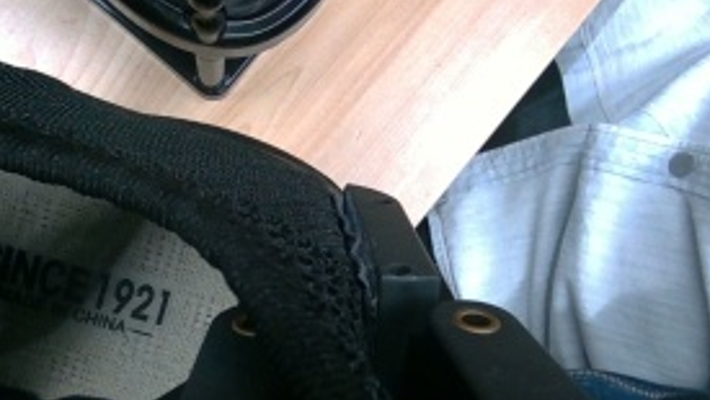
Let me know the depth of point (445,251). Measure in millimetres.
It's about 456 mm away.
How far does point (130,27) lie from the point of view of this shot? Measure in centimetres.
I'd estimate 33.4 cm.
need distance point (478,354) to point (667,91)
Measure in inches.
17.1 in
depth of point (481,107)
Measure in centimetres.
The depth is 39.3 cm.
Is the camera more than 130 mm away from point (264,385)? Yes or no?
No.
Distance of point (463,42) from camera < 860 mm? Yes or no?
Yes.
